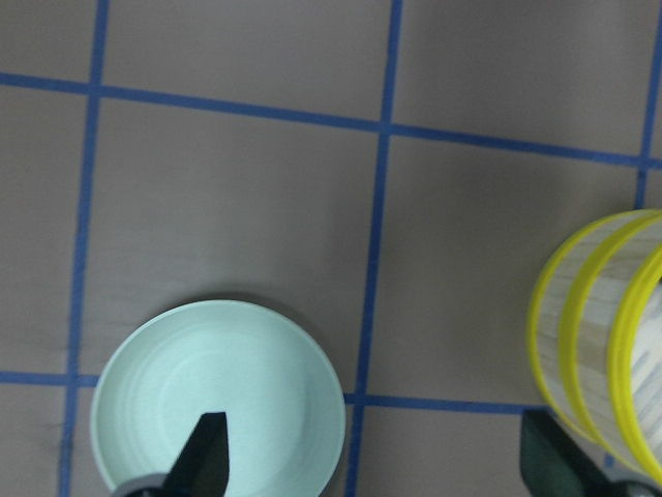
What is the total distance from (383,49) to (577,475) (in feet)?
1.24

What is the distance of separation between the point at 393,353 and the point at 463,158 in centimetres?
18.4

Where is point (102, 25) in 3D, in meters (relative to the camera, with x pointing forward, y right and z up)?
(0.391, -0.191, 0.182)

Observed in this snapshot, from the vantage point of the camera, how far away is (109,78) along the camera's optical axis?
393mm

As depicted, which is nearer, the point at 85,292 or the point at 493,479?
the point at 85,292

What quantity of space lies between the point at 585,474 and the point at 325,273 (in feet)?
1.03

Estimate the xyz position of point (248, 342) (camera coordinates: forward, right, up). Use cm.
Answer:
(40.5, -7.3, -8.0)

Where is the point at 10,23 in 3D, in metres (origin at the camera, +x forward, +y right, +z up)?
(0.383, -0.262, 0.181)

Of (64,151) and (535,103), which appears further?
(535,103)

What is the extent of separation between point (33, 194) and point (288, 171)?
208 millimetres

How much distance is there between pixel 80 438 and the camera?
398 mm

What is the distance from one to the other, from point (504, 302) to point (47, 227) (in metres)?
0.40

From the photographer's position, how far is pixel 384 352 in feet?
1.39

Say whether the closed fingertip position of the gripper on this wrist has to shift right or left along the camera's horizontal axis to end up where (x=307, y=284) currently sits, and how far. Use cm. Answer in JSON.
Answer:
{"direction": "left", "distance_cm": 3.6}

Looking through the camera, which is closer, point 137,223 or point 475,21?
point 137,223

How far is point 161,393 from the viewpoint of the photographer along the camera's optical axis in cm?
40.0

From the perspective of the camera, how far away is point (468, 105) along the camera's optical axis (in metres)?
0.43

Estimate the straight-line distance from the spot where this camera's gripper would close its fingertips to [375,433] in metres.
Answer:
0.29

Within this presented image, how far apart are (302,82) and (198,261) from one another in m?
0.18

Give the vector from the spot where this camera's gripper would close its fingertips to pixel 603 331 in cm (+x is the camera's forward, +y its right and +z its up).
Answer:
(17.2, 17.5, 0.0)

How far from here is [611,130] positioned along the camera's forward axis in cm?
44.0

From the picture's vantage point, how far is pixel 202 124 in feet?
1.32

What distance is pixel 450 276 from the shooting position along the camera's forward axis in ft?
1.41

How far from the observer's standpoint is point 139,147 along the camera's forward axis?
0.40 metres

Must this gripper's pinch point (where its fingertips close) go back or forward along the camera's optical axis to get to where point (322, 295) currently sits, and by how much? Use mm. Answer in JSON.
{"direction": "forward", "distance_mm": 257}
